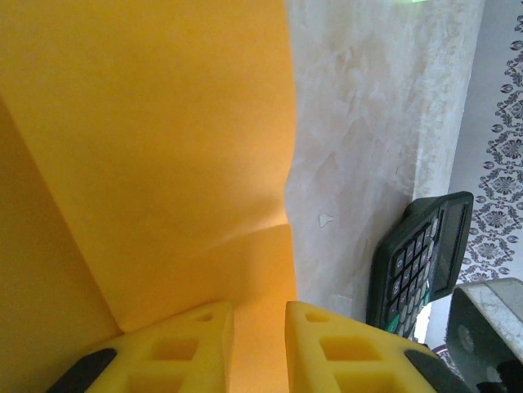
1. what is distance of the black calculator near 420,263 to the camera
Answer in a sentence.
The distance between the lens and the black calculator near 420,263 is 26.4 cm.
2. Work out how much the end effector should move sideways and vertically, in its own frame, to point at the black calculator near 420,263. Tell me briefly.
Go 13.4 cm right and 9.1 cm down.
